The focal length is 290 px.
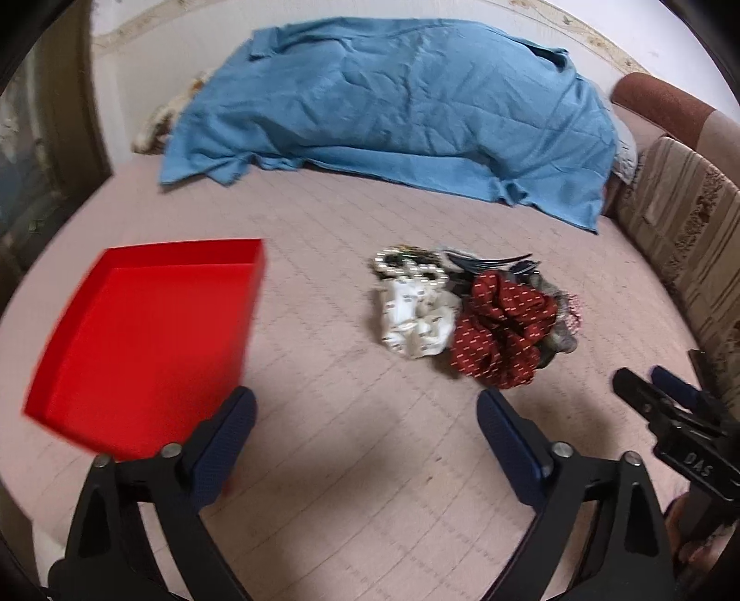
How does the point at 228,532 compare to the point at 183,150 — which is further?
the point at 183,150

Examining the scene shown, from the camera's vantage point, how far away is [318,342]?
0.240 metres

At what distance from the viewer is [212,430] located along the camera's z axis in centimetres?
7.5

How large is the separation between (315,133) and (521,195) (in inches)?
15.81

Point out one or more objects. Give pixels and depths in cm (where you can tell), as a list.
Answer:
- red tray [139, 342]: 20.6 cm
- pearl clip [407, 271]
- white scrunchie [414, 324]: 22.4 cm
- bed [352, 463]: 17.5 cm

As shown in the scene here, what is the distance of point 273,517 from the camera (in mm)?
142

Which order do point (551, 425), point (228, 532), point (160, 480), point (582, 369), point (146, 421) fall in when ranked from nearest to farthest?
point (160, 480) < point (228, 532) < point (146, 421) < point (551, 425) < point (582, 369)

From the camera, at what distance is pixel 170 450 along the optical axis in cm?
6.3

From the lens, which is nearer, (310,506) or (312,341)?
(310,506)

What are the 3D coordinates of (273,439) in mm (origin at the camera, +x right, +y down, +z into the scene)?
(-67, 92, 180)

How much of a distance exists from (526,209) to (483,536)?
0.517 metres

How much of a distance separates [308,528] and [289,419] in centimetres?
8.2

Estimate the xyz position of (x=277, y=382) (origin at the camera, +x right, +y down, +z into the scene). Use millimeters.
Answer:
(-71, 57, 212)

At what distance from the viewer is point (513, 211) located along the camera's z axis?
0.438 metres

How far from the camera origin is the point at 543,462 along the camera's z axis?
6.2 centimetres

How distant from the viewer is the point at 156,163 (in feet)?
1.556

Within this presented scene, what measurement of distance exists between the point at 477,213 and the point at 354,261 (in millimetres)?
240

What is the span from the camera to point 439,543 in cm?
13.7
